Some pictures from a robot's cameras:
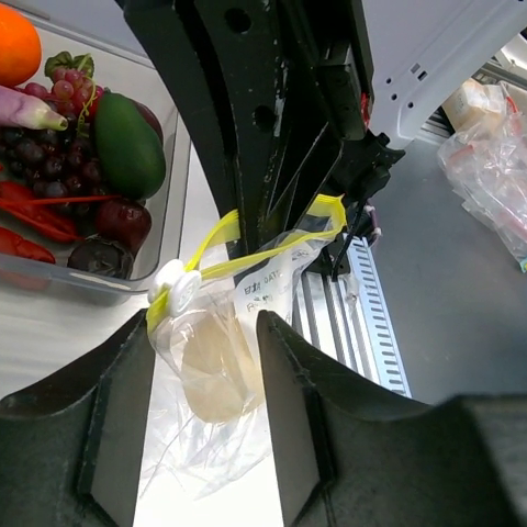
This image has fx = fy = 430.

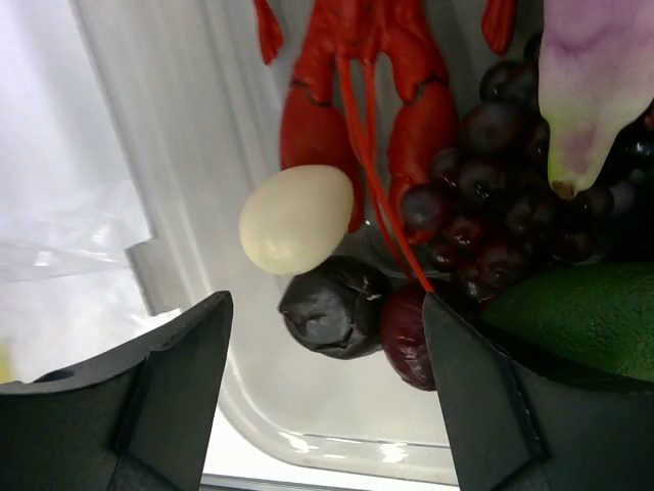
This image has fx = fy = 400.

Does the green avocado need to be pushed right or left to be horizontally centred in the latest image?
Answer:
Left.
